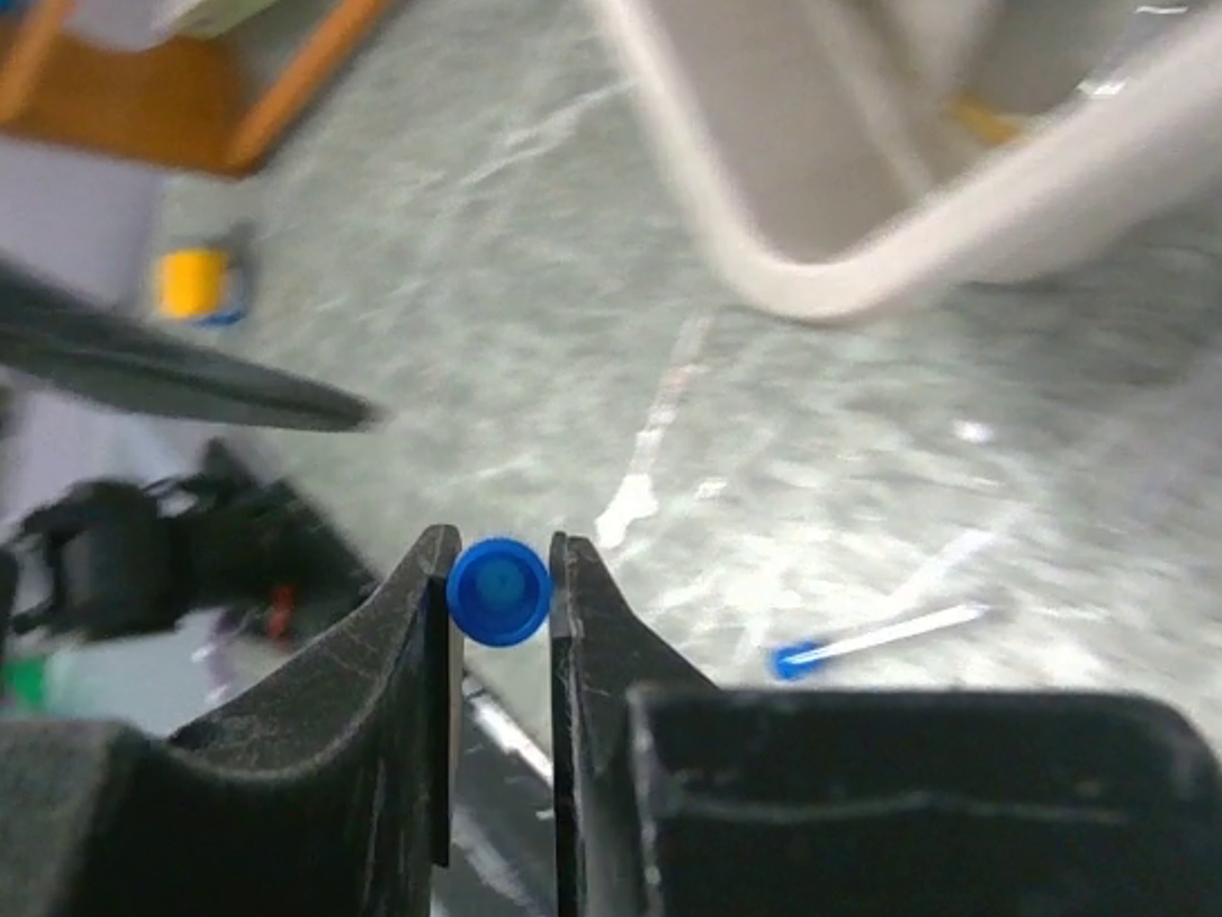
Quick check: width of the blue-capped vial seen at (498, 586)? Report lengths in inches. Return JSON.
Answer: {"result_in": 0.5}
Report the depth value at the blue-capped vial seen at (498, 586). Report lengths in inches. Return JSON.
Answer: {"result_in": 4.8}
